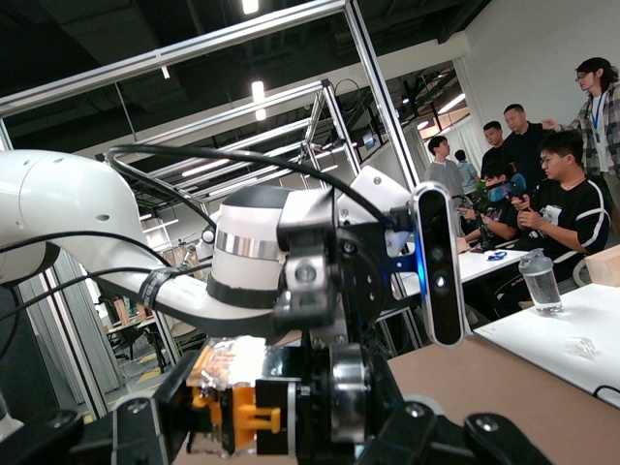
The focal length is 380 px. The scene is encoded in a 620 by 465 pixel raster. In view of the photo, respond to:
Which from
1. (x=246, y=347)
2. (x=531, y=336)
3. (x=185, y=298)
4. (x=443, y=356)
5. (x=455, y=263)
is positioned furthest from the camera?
(x=443, y=356)

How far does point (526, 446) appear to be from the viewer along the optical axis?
0.095 meters

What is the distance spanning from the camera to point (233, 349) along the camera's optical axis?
0.143m

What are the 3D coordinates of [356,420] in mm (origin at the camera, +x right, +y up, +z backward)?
(15, -62, -123)

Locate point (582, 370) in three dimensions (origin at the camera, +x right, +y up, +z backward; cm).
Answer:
(61.4, -31.0, -84.3)

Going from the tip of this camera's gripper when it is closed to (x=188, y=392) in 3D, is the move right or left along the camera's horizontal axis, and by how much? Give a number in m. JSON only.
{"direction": "left", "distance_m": 0.033}

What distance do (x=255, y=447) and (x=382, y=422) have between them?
4.3cm

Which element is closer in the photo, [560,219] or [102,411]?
[102,411]

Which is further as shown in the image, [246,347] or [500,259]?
[500,259]

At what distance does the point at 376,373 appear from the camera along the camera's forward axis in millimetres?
135

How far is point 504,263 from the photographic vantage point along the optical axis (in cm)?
211.1

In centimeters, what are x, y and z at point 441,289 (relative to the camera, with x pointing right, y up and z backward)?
(7.3, -3.1, -21.2)

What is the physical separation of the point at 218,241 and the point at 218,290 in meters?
0.040

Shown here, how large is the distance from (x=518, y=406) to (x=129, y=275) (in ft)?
2.715

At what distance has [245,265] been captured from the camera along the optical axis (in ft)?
0.961

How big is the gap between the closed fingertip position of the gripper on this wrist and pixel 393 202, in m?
0.143

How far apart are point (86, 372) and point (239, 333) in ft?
3.396

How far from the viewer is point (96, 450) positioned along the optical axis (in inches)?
3.93

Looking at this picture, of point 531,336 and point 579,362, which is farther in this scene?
point 531,336

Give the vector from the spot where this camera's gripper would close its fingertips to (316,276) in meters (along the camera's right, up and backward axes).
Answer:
(0.013, 0.040, -0.008)

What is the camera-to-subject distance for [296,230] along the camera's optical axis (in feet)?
0.658

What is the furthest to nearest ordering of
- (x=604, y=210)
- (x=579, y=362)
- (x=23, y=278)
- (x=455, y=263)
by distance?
(x=604, y=210) → (x=579, y=362) → (x=23, y=278) → (x=455, y=263)

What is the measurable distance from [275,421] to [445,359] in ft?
3.697

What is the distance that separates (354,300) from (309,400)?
4.70 inches

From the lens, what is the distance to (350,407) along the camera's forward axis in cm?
12.4

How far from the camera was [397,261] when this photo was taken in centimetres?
24.2

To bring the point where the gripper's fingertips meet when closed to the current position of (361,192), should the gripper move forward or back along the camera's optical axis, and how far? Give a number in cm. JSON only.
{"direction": "forward", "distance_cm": 10.4}
